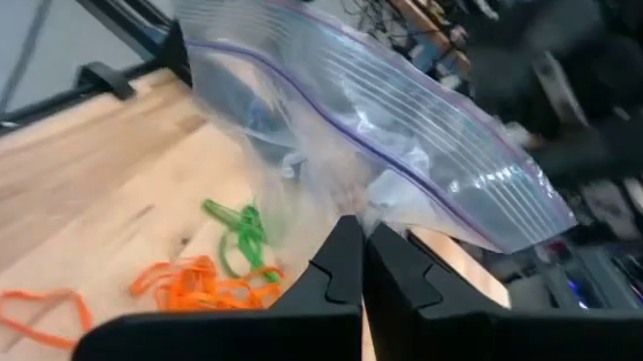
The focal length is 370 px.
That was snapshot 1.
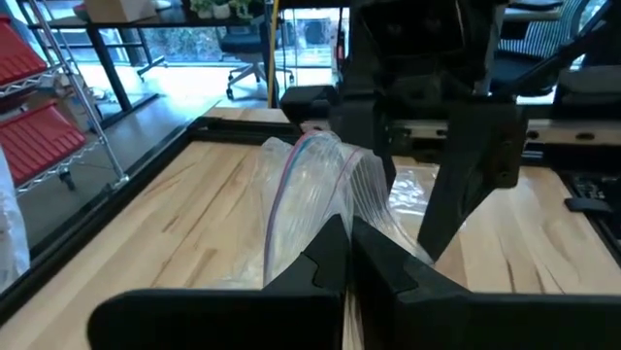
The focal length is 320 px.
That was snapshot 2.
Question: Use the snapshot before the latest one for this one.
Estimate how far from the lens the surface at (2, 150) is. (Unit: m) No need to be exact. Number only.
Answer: 0.32

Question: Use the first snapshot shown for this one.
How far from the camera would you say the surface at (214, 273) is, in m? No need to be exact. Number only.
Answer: 0.38

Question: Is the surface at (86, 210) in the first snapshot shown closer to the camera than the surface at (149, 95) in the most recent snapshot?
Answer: Yes

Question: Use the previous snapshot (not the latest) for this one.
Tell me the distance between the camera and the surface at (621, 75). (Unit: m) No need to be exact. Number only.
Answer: 0.17

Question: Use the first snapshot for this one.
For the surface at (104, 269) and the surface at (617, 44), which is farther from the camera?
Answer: surface at (104, 269)

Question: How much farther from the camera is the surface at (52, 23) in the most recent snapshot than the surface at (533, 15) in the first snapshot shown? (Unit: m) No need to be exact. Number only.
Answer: 1.86

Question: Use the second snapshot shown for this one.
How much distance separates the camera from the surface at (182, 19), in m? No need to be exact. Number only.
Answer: 1.84

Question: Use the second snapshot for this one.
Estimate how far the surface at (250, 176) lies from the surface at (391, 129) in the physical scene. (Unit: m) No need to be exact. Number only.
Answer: 0.44

